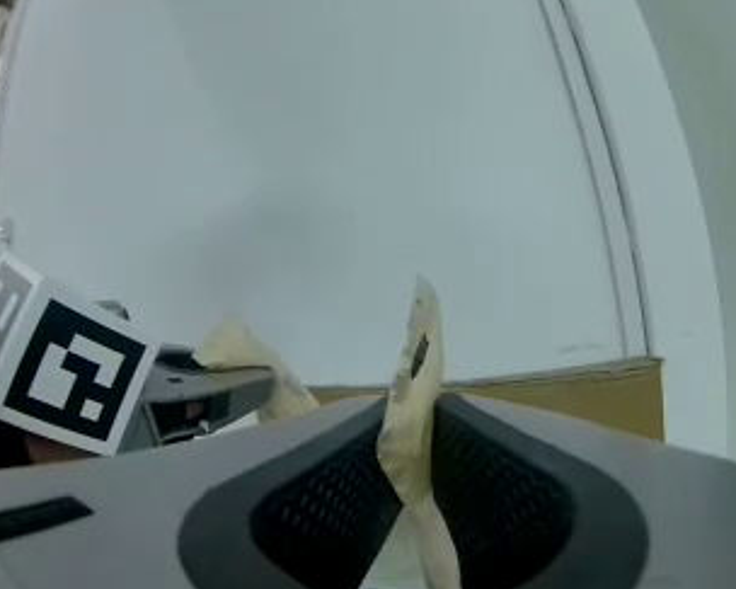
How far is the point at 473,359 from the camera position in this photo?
1.628 feet

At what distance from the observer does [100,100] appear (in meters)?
0.845

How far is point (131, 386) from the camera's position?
0.159 metres

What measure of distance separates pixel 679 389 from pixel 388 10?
2.295 feet

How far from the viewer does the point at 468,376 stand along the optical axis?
502mm

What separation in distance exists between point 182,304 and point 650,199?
820mm

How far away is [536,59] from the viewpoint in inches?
15.79

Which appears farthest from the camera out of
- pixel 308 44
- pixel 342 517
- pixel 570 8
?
pixel 308 44

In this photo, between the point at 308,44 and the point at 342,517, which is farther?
the point at 308,44

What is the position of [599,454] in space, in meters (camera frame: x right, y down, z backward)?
(0.048, 0.037, -0.069)

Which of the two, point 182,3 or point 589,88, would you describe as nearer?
point 589,88

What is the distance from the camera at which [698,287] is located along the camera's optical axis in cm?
33.8

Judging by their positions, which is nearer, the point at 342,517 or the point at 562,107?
the point at 342,517

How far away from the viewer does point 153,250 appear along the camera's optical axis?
75.9 cm

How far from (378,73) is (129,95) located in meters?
0.704

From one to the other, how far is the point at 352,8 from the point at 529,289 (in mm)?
543

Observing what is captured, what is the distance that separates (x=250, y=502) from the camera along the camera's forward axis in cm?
6.6

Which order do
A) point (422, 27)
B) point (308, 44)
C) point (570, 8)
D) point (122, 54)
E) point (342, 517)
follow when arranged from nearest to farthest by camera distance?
point (342, 517) < point (570, 8) < point (422, 27) < point (308, 44) < point (122, 54)

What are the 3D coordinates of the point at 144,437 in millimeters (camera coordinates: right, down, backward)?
(-110, 73, -173)

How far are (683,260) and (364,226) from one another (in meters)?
0.437

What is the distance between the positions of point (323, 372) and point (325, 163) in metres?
0.332

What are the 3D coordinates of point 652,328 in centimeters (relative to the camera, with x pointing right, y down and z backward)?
(33.9, 5.7, -37.0)

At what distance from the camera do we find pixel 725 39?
1.199 feet
